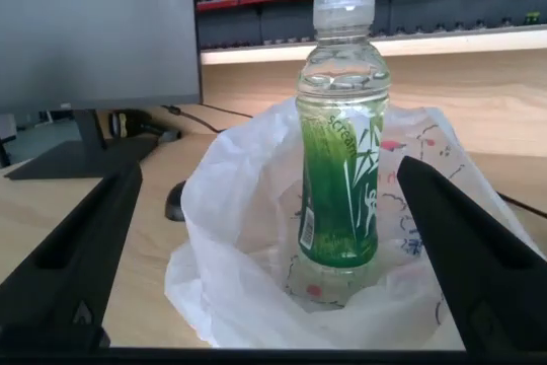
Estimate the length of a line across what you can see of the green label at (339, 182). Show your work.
Actual size ≈ 5.6 cm
Endpoints: (303, 183), (377, 182)
Size in the image = sqrt((377 - 303)^2 + (183 - 182)^2) = 74 px
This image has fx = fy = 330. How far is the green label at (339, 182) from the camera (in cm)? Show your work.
Distance = focal length * actual size / size in the image = 330 * 5.6 / 74 = 25.0 cm
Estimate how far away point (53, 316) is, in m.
0.066
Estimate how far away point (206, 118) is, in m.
0.724
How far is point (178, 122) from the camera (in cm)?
74.8
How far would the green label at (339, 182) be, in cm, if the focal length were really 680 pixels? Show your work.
Distance = focal length * actual size / size in the image = 680 * 5.6 / 74 = 51.5 cm
